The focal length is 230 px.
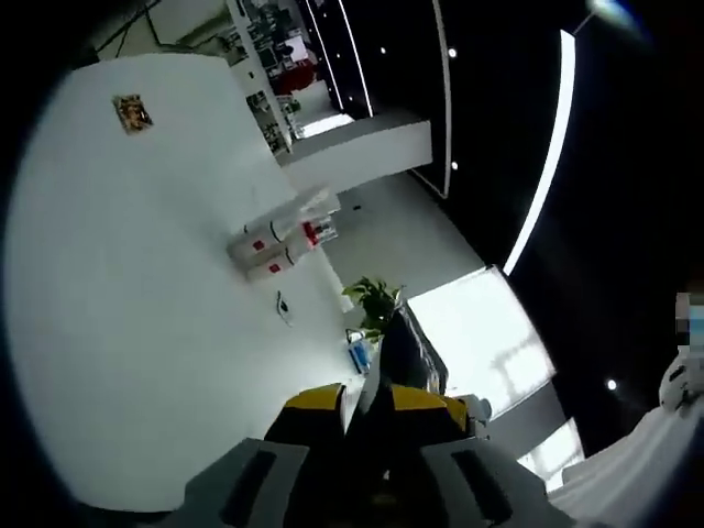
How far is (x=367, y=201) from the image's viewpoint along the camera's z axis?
3585 mm

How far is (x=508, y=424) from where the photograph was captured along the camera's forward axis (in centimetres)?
187.1

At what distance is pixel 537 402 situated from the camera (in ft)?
6.250

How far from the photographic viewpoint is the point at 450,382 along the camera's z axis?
226.7cm

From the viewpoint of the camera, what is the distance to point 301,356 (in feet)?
1.473

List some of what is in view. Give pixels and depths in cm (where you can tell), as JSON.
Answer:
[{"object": "white table", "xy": [132, 329]}, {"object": "green plant", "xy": [374, 297], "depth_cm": 124.5}, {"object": "white sleeve", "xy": [649, 462]}, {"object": "printed sticker", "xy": [132, 112]}]

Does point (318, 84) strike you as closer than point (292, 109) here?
No

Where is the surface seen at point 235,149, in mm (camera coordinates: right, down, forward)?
(-323, -331, 459)

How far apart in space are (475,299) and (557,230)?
133.8cm

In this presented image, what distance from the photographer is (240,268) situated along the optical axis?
333 millimetres

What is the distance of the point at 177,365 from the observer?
0.141 meters

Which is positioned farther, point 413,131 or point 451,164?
point 451,164

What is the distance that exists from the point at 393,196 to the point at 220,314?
12.095 ft

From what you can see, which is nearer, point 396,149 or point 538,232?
point 538,232

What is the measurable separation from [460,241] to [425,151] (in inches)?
54.10

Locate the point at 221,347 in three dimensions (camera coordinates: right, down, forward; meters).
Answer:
(-0.158, 0.076, 0.217)

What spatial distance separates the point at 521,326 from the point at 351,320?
7.821ft

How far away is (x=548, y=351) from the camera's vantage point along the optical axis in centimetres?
215.0
